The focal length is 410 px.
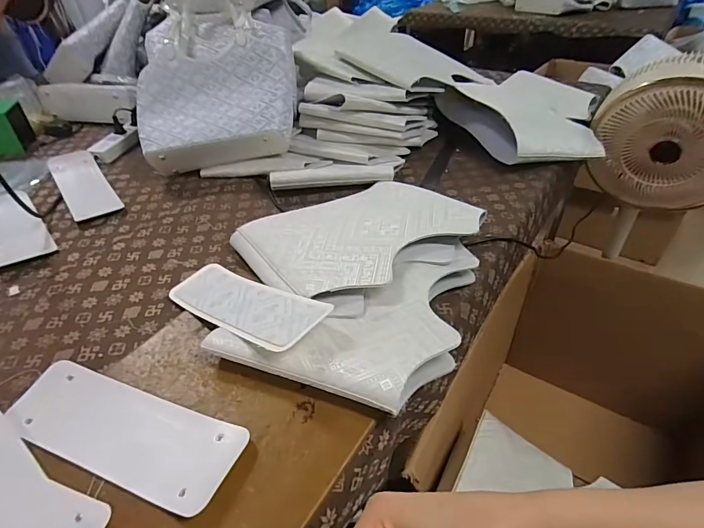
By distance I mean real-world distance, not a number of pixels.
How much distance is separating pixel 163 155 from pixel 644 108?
3.255 ft

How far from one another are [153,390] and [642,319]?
1.255 metres

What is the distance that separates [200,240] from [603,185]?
923mm

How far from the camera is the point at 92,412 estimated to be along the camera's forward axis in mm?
440

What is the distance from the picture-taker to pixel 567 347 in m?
1.361

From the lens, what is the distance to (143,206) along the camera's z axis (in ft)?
2.615

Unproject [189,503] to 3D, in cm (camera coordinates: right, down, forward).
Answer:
(-14.2, 20.9, 36.0)

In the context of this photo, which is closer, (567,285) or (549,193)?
(549,193)

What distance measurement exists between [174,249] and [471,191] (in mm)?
537

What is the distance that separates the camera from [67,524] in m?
0.344

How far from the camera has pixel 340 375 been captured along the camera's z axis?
423 mm

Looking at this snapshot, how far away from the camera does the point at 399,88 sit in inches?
34.70

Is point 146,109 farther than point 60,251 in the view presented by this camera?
Yes

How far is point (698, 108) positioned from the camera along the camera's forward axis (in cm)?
81.8

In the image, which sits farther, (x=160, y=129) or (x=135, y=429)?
(x=160, y=129)

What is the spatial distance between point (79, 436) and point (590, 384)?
1382 mm

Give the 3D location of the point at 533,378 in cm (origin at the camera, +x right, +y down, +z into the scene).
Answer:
(60.5, 38.2, 137.6)

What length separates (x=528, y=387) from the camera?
4.504 feet

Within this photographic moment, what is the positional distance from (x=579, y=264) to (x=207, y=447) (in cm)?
125.4

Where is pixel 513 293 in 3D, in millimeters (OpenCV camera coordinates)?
(437, 80, 1120)

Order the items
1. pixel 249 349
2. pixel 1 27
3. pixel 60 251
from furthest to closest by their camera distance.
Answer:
pixel 1 27
pixel 60 251
pixel 249 349

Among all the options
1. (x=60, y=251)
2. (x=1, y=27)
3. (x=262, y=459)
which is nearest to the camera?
(x=262, y=459)

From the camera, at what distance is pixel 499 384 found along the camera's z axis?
1424 mm
